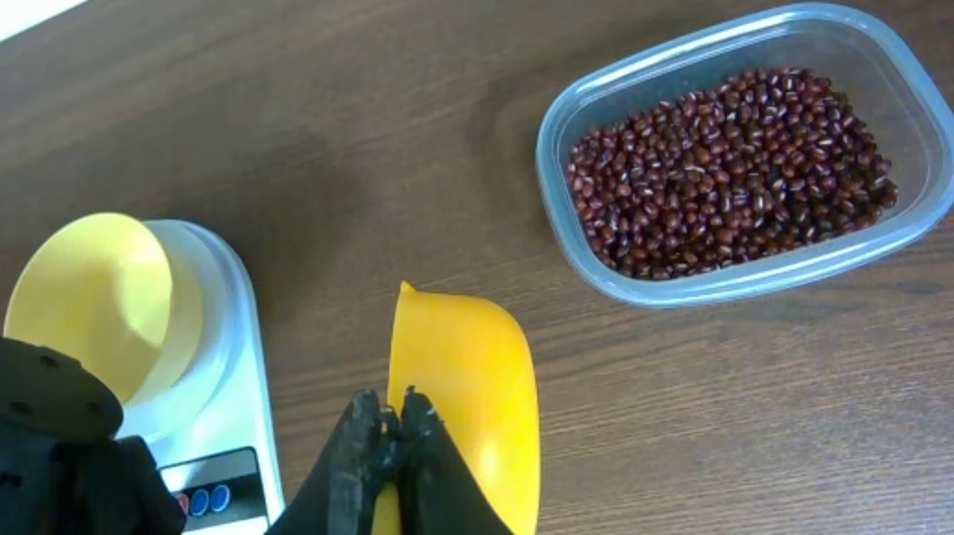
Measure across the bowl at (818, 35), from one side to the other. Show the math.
True span ≈ 12.3 cm
Edges: (707, 31), (792, 286)
Span in pixels = √((792 - 707)² + (286 - 31)²) = 269 px
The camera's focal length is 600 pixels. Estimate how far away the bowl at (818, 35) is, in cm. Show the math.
Depth = focal length × true span / span in pixels = 600 × 12.3 / 269 = 27.4 cm
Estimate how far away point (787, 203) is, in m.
0.276
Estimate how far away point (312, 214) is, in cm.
40.6
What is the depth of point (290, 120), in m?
0.437
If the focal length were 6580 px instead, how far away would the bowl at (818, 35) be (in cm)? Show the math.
Depth = focal length × true span / span in pixels = 6580 × 12.3 / 269 = 300.9 cm
